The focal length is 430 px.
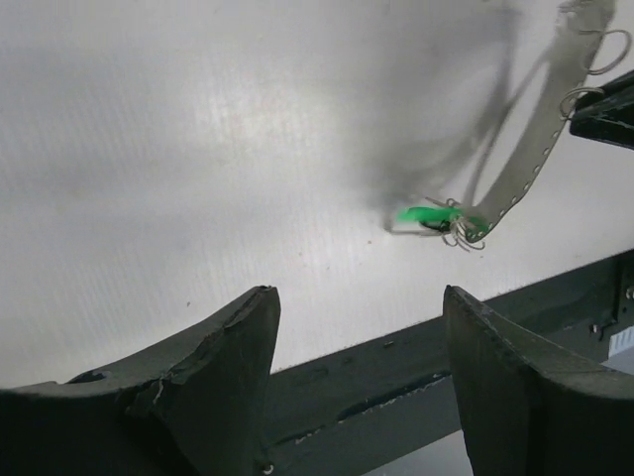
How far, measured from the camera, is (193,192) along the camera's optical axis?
0.26 meters

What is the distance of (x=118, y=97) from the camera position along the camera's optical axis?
23.8 centimetres

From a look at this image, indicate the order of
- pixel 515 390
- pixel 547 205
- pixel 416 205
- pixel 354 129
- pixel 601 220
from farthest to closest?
pixel 601 220, pixel 547 205, pixel 416 205, pixel 354 129, pixel 515 390

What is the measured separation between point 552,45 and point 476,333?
0.32 metres

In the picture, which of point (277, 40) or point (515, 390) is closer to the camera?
point (515, 390)

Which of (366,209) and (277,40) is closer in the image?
(277,40)

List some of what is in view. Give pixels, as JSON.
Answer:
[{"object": "keyring", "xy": [532, 158]}]

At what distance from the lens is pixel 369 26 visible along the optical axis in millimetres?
271

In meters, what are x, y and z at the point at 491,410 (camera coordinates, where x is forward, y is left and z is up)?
(0.089, -0.038, -0.037)

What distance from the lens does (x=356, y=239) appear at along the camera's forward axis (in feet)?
0.99

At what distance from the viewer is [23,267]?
0.794 ft

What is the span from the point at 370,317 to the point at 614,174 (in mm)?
274

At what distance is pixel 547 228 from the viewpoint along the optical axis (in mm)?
363

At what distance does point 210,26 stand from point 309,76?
61 millimetres

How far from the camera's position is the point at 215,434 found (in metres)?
0.09

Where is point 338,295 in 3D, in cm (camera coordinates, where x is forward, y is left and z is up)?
(30.9, -1.6, -4.1)

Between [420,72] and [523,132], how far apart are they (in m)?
0.11

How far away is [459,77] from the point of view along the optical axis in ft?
0.98
